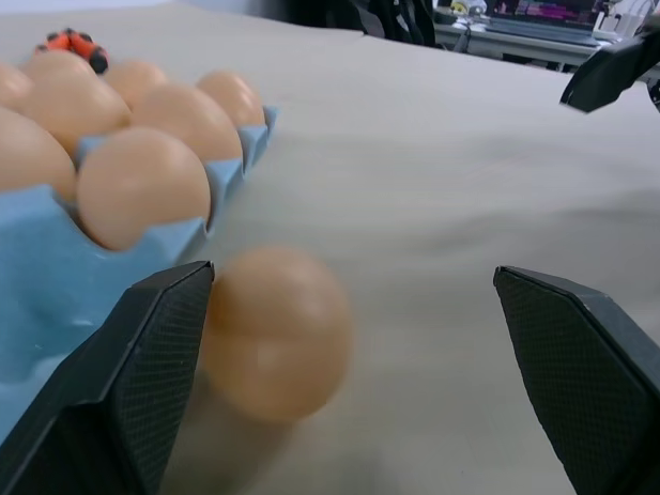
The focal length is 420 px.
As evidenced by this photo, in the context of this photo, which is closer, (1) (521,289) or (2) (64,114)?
(1) (521,289)

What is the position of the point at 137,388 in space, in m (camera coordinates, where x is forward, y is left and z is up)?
(0.061, 0.028, -0.021)

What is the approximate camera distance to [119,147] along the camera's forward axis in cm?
13.4

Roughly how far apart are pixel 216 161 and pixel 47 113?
0.235ft

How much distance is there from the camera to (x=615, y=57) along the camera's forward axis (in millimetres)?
208

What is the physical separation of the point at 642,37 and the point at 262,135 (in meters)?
0.201

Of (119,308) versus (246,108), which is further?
(246,108)

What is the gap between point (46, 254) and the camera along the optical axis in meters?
0.117

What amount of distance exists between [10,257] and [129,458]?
8.1 cm

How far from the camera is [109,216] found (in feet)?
0.427

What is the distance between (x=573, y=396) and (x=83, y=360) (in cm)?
7.9

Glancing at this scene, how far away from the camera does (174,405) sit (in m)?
0.075

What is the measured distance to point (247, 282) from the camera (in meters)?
0.104

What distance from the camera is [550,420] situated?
0.078 meters

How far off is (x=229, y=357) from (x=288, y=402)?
0.018 meters

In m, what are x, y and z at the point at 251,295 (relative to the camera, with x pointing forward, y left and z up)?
(0.101, 0.019, -0.012)

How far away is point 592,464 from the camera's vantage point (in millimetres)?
66

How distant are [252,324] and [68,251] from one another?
0.063 metres

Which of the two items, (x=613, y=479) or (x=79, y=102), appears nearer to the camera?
(x=613, y=479)

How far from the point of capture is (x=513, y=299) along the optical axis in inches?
3.74

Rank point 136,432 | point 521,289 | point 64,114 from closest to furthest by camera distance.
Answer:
1. point 136,432
2. point 521,289
3. point 64,114

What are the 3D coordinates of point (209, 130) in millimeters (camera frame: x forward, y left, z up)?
(179, 51, 50)

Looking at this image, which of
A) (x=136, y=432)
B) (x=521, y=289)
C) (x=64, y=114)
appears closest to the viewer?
(x=136, y=432)
